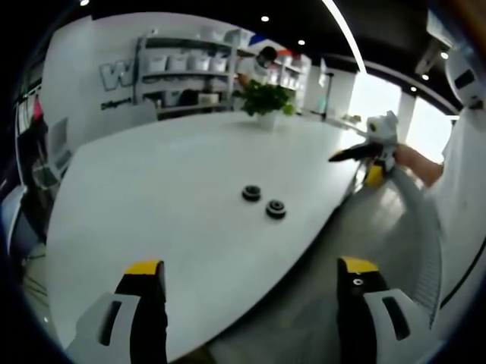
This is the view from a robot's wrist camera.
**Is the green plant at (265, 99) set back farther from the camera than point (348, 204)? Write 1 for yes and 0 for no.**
1

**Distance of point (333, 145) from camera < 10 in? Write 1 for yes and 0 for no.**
0

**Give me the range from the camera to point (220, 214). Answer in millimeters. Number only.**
316

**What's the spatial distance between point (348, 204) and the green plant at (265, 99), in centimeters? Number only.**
73.6

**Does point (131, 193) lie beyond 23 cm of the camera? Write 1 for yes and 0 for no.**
1

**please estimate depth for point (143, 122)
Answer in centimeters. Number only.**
103.0

